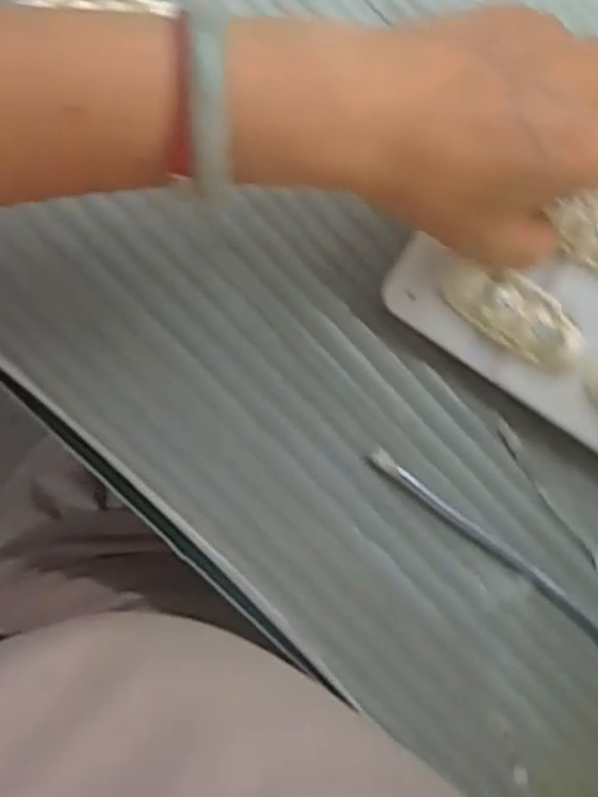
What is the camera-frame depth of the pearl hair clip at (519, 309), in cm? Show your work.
Edge pixels: (445, 270), (579, 356)
Real span parallel to the image plane: about 6.3 cm
Span in pixels = sqrt((579 - 445)^2 + (356 - 270)^2) = 159 px
Focal length: about 800 px
Distance from the camera = focal length * real span / span in pixels = 800 * 6.3 / 159 = 31.7 cm
